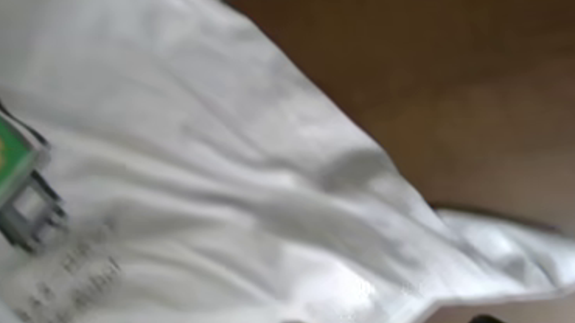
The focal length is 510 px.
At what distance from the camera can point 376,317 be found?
0.389m

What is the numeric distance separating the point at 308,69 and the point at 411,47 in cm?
7.5

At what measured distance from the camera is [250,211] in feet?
1.273

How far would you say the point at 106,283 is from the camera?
39.4cm

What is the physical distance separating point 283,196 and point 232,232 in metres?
0.048

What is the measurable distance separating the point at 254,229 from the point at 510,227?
18.3 cm

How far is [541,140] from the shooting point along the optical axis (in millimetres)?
379

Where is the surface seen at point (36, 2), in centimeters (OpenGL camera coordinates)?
(-20.5, 13.1, -38.8)

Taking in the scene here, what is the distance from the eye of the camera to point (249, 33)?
0.382m

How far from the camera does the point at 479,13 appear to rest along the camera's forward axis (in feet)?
1.237

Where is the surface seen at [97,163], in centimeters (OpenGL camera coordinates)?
(-15.3, -0.2, -39.1)

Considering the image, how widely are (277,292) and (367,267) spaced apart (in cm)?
7.0

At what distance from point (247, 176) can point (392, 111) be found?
117 millimetres

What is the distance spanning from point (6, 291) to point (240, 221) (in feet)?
0.673

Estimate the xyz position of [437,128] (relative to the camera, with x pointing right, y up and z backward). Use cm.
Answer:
(10.7, 2.4, -38.1)

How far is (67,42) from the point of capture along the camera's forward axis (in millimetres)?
388

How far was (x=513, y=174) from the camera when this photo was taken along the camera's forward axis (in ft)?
1.249

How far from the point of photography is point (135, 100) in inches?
15.26
